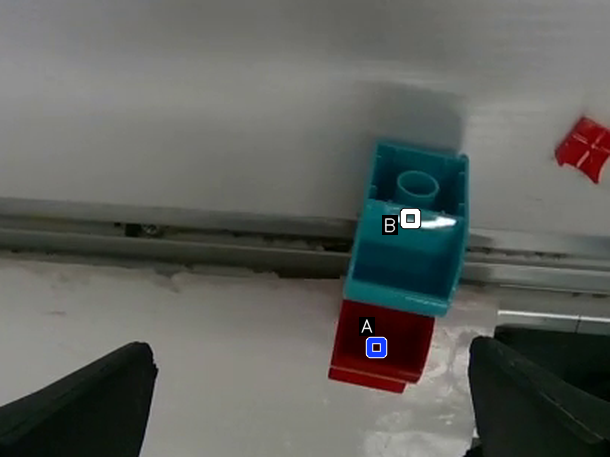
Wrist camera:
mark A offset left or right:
Right: 0.021 m
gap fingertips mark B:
0.053 m
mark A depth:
0.206 m
